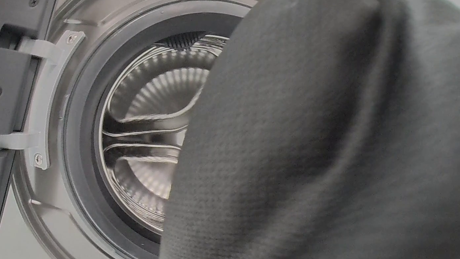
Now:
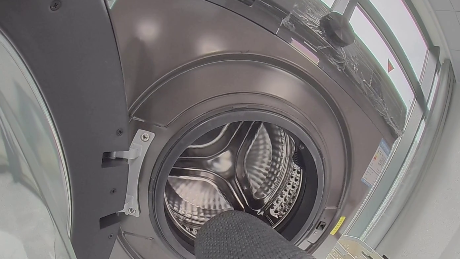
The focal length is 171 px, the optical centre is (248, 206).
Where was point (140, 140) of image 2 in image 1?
[64, 43]
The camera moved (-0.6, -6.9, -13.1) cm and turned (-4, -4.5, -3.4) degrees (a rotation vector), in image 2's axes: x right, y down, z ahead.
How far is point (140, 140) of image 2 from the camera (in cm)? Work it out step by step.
In image 1: (64, 43)
Lens distortion: too large to triangulate
Estimated depth ≈ 19.3 cm
